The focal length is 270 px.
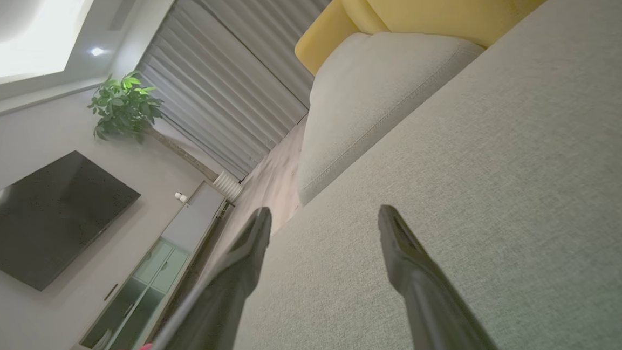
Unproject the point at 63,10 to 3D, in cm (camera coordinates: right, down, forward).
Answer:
(-220.7, -147.4, 241.8)

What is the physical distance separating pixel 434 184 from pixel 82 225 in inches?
113.29

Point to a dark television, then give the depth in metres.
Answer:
[45, 221], 2.045 metres

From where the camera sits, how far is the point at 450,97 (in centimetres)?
35.1

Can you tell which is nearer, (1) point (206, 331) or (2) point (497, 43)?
(1) point (206, 331)

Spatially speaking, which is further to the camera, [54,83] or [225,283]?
[54,83]

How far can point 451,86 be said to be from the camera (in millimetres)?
382

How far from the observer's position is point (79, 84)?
3.208 m

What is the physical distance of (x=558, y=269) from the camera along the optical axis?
0.135 metres

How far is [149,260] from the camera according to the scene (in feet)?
7.124

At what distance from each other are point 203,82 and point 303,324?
411.0 centimetres

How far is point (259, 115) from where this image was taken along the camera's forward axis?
13.129 feet

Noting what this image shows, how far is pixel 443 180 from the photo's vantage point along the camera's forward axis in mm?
245

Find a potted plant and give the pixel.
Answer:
(123, 104)

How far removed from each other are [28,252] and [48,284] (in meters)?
0.267

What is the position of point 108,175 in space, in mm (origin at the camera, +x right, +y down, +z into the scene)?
(-2044, 7, 2725)

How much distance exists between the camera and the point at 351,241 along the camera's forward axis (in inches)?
11.29

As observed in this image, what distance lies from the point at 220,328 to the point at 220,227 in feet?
10.803

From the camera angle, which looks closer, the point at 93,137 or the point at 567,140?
the point at 567,140
